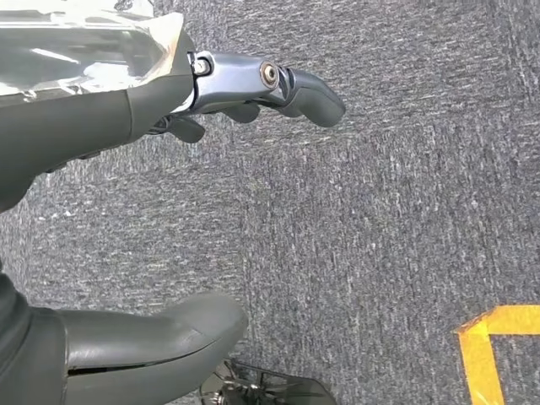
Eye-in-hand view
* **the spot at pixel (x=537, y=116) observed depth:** 38.2 cm
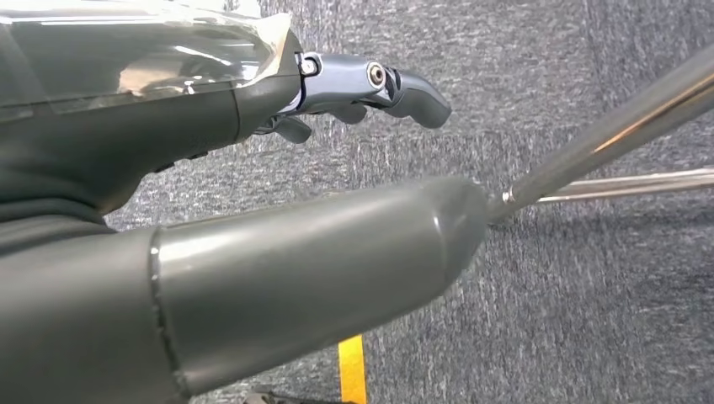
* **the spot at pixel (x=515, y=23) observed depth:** 47.2 cm
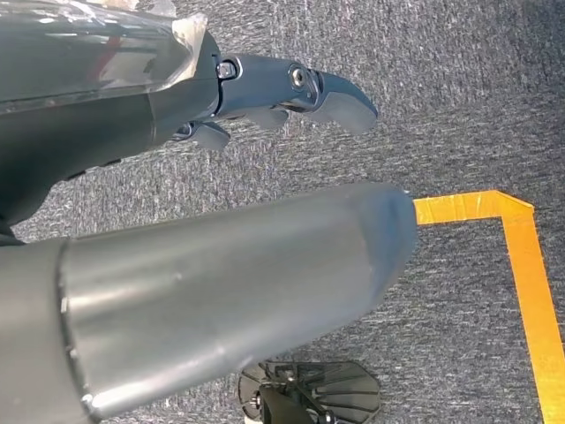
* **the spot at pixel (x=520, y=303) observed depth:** 34.6 cm
